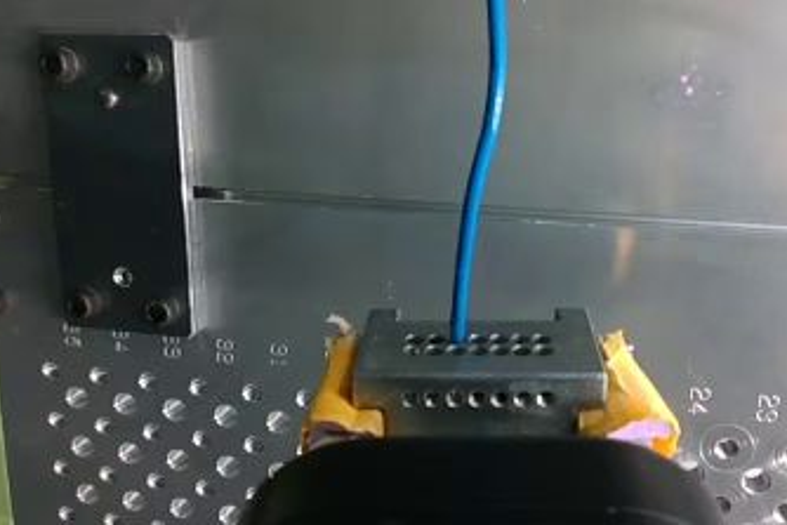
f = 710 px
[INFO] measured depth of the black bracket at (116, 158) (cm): 23.5
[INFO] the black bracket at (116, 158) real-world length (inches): 3.9
